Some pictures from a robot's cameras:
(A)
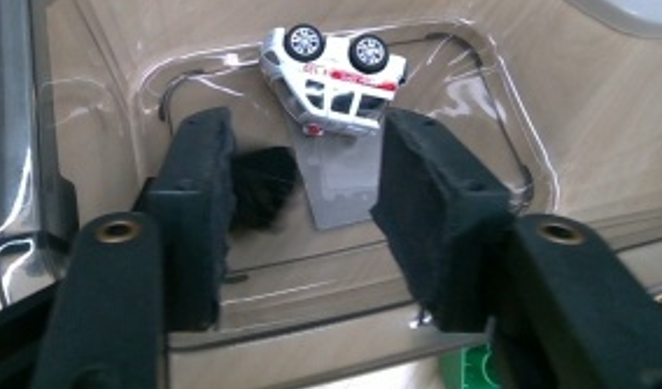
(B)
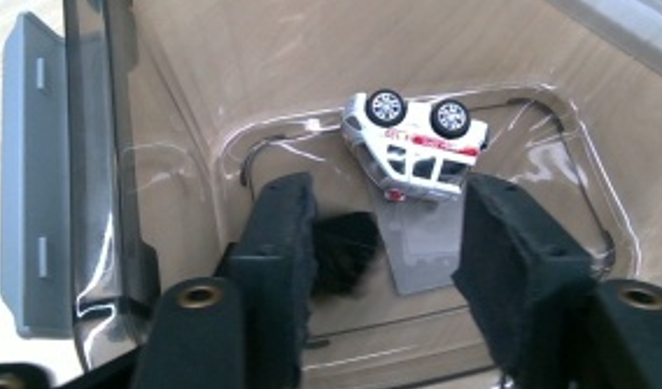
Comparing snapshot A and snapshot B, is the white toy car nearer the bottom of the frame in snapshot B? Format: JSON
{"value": "yes"}
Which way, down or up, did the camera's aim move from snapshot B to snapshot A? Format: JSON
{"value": "down"}
